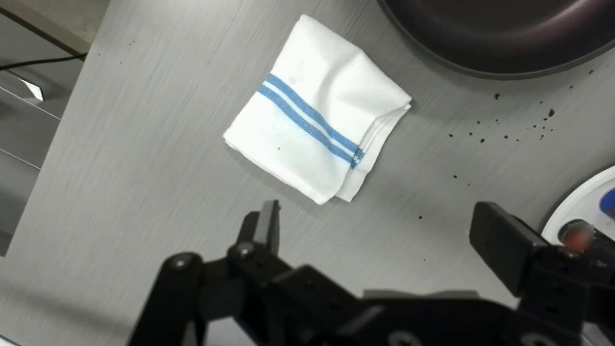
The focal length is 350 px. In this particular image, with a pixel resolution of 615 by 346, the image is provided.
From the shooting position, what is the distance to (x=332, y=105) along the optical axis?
1.268 ft

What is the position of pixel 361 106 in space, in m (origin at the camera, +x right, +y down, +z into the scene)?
(0.058, -0.075, 0.390)

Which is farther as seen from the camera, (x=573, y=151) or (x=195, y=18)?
(x=573, y=151)

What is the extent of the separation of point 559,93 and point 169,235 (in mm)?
499

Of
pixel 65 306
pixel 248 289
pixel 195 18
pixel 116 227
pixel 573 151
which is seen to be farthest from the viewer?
pixel 65 306

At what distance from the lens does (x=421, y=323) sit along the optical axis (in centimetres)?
8.5

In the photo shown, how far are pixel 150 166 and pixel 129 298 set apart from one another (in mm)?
217

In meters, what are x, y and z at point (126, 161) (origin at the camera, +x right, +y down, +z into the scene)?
(-0.218, -0.015, 0.422)

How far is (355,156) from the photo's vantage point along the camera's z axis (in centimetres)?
40.6

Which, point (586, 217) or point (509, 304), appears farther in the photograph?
point (509, 304)

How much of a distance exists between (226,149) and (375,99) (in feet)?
0.596

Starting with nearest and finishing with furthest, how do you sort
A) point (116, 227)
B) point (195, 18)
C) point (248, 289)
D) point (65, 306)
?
point (248, 289), point (195, 18), point (116, 227), point (65, 306)

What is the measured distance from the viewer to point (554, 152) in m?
0.419

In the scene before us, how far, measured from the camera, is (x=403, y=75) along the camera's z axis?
384 mm

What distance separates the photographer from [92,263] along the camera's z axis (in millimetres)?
481

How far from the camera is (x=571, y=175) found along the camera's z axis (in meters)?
0.428

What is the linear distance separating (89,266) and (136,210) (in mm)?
118

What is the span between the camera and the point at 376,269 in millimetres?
490

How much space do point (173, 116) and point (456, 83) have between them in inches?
12.54

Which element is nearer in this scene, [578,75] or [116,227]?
[578,75]

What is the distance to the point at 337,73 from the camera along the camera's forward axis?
0.373 metres

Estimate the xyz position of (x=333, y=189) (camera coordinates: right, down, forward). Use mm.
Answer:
(29, 18, 412)

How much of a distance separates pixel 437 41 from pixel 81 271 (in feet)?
1.745
